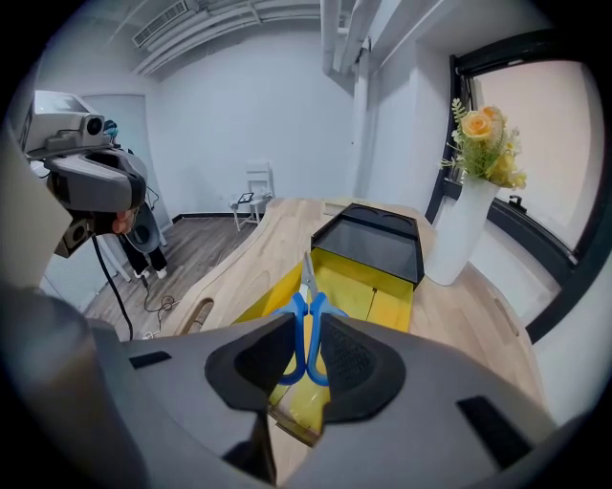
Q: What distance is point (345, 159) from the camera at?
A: 1.66 m or so.
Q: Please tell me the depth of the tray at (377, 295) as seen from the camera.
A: That's 0.24 m.
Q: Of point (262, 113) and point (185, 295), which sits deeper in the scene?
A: Point (262, 113) lies farther out.
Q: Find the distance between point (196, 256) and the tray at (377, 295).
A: The distance is about 1.90 m.
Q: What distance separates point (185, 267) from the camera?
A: The depth is 1.31 m.
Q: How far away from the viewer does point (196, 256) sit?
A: About 1.47 m from the camera.
